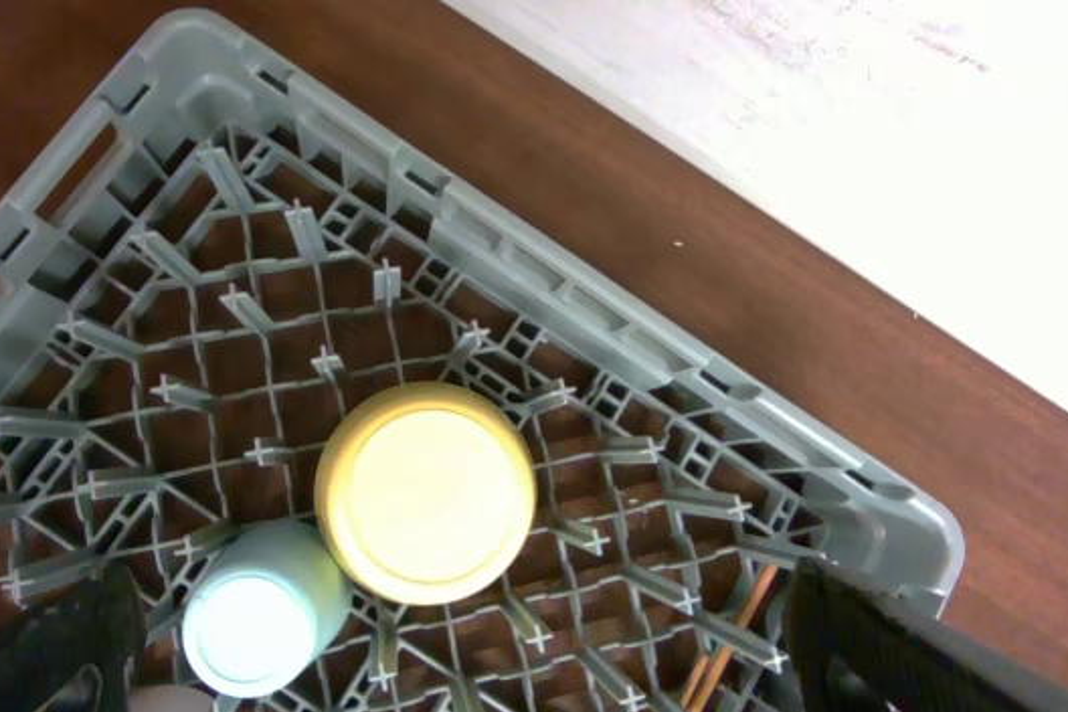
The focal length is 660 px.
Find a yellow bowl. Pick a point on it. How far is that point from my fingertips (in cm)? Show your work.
Where the fingertips would meet: at (461, 598), depth ≈ 9.5 cm
Yellow bowl: at (423, 482), depth ≈ 31.3 cm
Forward = object depth − fingertip depth = 31.3 − 9.5 = 21.8 cm
Right of the fingertips ≈ -2.0 cm
Down from the fingertips ≈ 2.2 cm
Distance = √(forward² + right² + down²) = √(21.8² + (-2.0)² + 2.2²) = 22.0 cm
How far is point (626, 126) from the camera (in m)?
0.458
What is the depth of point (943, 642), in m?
0.067
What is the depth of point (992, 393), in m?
0.459
